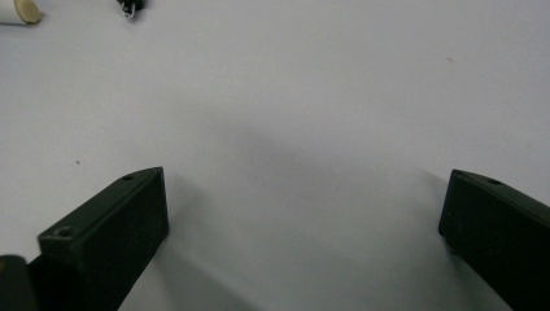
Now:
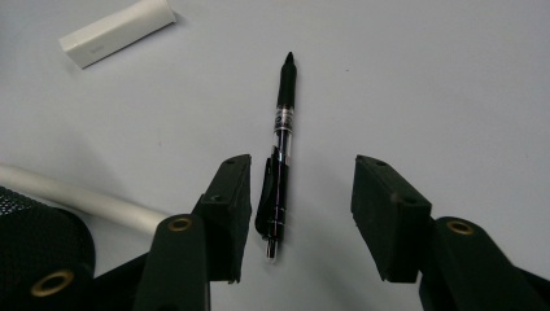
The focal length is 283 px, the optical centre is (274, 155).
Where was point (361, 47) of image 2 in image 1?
out of view
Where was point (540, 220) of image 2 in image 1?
out of view
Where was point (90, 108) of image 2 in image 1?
out of view
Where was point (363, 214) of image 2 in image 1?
on the gripper
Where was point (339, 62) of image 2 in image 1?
out of view
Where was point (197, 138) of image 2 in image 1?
out of view
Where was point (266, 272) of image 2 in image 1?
[124, 36]
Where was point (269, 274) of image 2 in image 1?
[127, 36]
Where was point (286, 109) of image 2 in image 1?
out of view
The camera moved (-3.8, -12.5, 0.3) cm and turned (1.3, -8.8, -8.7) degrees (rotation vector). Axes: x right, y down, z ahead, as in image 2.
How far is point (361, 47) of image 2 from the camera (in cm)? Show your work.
Match in image 1: out of view, so can't triangulate
Depth ≈ 21.7 cm
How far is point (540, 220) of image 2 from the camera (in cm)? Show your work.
Match in image 1: out of view, so can't triangulate
Depth ≈ 14.7 cm
